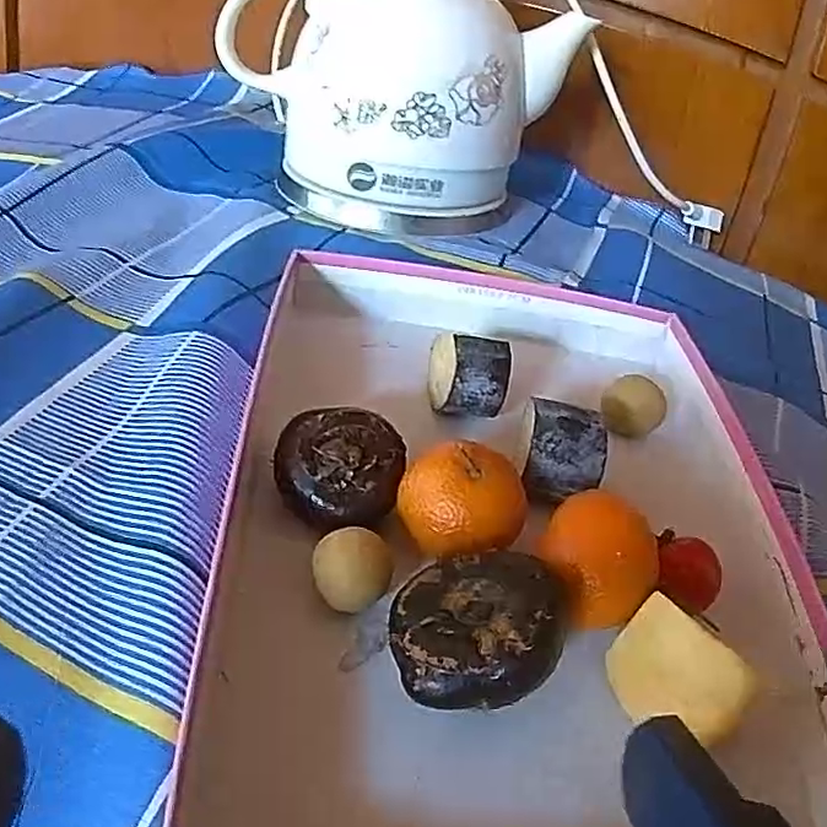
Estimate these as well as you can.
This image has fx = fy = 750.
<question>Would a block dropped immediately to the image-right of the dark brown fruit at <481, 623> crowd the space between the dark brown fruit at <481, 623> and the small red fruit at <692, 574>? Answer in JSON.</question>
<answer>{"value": "yes"}</answer>
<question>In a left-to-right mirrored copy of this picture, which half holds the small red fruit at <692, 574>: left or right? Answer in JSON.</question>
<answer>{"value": "left"}</answer>
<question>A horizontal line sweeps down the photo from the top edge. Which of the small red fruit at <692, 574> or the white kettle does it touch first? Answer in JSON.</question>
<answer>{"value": "the white kettle"}</answer>
